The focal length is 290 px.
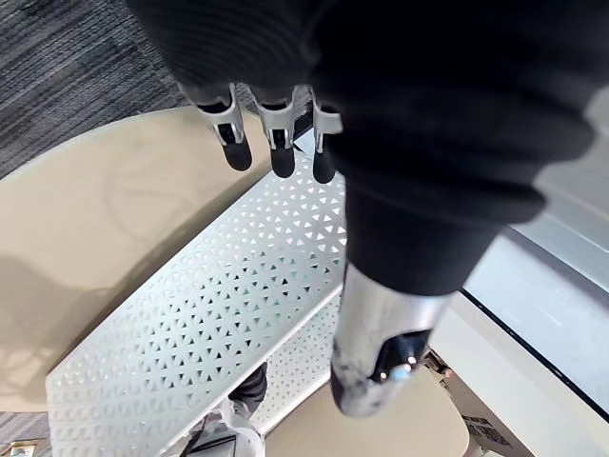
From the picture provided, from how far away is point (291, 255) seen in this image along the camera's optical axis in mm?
190

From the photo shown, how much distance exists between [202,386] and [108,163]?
149 millimetres

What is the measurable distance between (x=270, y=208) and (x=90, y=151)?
113 millimetres

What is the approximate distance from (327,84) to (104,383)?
257 millimetres

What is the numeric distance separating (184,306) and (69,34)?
1.570 feet

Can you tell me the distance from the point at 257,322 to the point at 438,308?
136 millimetres

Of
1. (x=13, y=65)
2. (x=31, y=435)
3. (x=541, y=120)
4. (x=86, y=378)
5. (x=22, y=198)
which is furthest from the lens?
(x=31, y=435)

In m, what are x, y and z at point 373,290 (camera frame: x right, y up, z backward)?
(0.014, -0.012, -0.065)

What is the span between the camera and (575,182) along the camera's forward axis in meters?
0.266

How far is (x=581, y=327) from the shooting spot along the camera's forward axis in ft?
1.178

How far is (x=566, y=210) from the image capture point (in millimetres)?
296

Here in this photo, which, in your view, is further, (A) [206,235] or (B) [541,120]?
(A) [206,235]

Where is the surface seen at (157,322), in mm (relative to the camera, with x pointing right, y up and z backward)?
(-114, -63, -210)

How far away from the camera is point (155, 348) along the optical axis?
0.201m

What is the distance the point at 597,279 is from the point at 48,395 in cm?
54.5

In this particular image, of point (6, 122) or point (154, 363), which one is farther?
point (6, 122)

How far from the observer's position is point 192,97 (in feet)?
0.313

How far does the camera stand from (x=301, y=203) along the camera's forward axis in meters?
0.204

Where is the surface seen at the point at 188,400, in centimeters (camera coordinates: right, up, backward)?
(-7.5, -9.9, -17.4)

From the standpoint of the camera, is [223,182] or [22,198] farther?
[223,182]

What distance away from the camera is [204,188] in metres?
0.223

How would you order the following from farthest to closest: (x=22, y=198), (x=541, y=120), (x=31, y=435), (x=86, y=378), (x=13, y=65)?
1. (x=31, y=435)
2. (x=13, y=65)
3. (x=86, y=378)
4. (x=22, y=198)
5. (x=541, y=120)

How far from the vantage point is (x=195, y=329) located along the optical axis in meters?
0.195
